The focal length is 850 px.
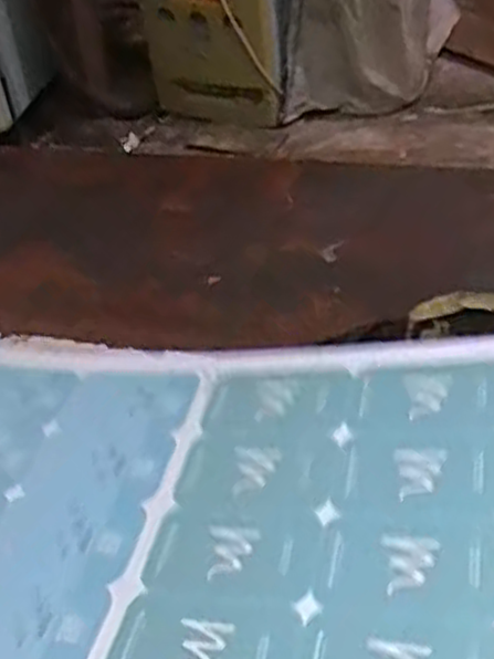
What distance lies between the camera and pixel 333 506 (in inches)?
18.46

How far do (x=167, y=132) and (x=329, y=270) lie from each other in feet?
1.67

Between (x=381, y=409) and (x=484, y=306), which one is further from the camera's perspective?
(x=484, y=306)

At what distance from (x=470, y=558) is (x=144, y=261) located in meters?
1.03

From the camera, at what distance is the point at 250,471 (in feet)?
1.65

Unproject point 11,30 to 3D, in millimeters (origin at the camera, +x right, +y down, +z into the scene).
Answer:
(-443, -562, 1553)

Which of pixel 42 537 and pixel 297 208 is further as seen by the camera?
pixel 297 208

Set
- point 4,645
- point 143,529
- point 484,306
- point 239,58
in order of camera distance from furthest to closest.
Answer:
point 239,58
point 484,306
point 143,529
point 4,645

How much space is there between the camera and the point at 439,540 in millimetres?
436

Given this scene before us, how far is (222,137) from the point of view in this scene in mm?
1647

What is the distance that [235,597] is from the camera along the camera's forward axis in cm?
44.4

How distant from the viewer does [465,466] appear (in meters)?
0.46

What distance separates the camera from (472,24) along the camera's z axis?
1.77m

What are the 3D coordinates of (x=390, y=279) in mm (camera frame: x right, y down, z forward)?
(217, -77, 1299)

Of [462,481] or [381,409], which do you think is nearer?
[462,481]

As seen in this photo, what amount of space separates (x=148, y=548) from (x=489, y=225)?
1042mm

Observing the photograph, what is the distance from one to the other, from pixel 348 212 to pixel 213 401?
0.93 meters

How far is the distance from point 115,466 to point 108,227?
96.8 centimetres

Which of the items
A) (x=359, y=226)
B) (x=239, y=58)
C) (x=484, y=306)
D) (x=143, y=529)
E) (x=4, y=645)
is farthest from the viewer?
(x=239, y=58)

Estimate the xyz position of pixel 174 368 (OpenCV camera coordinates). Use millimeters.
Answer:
(-51, 27, 591)

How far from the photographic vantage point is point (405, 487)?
0.47 m

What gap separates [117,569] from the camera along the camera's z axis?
474mm

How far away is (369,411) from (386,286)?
79.7cm
